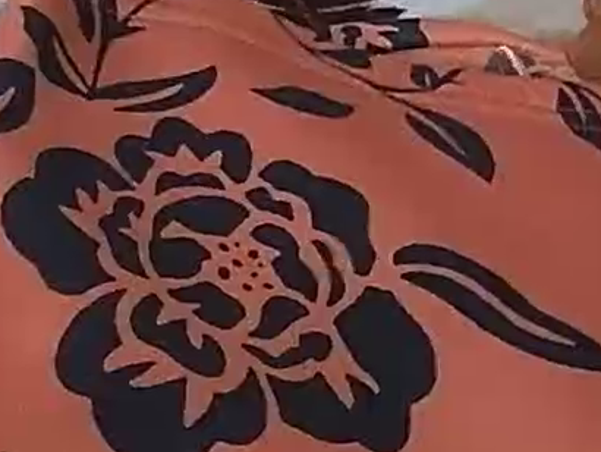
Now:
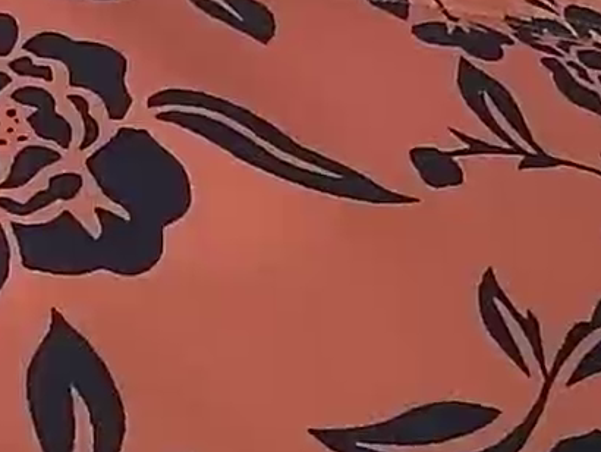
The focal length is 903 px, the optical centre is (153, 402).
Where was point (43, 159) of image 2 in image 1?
[291, 312]
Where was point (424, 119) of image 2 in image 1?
out of view
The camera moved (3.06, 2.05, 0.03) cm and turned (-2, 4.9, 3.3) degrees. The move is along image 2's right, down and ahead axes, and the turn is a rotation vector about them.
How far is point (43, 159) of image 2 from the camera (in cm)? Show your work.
Same point in image 1: (291, 312)
Lens distortion: too large to triangulate
Depth by eye ≈ 16.5 cm
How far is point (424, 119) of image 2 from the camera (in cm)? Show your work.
Same point in image 1: out of view, so can't triangulate
Depth by eye ≈ 18.5 cm
